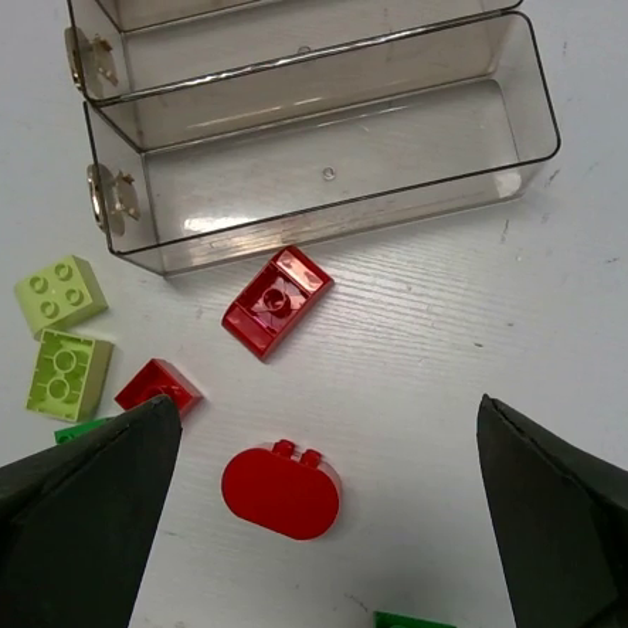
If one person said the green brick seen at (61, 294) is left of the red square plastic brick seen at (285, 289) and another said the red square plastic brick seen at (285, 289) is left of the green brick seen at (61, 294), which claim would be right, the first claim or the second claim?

The first claim

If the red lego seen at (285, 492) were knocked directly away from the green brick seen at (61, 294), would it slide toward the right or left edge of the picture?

Right

